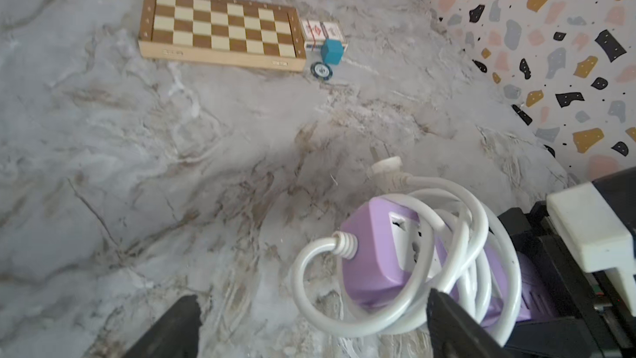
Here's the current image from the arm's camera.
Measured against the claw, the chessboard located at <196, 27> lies left.
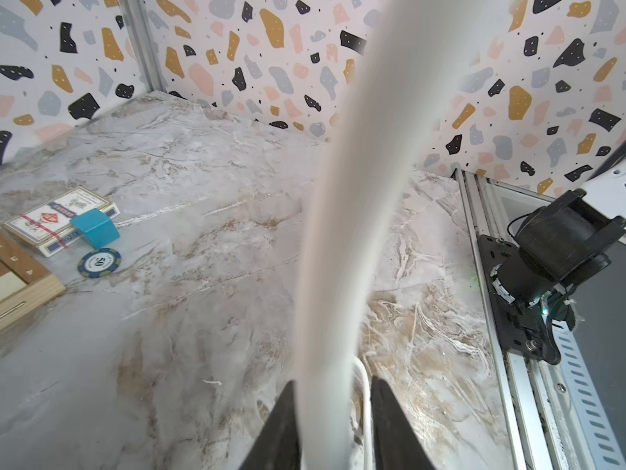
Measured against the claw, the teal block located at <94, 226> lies left.
